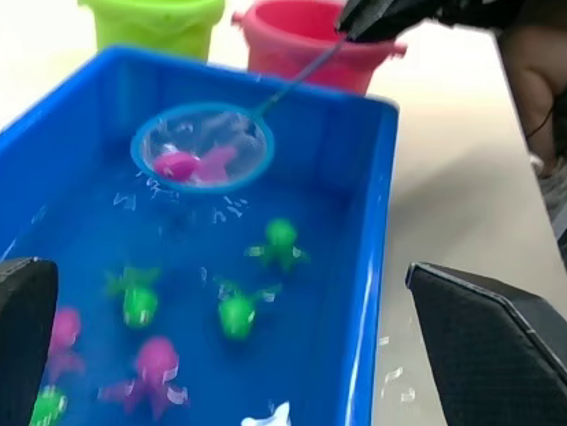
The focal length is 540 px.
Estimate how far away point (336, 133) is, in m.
0.333
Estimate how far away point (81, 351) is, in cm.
25.0
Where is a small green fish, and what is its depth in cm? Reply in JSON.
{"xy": [237, 307], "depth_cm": 26.3}
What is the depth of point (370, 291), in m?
0.213
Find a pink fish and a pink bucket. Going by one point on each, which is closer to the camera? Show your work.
Pink fish: at (158, 358), depth ≈ 23.9 cm
Pink bucket: at (280, 15), depth ≈ 43.0 cm
Comparison: 23.9 < 43.0
Answer: pink fish
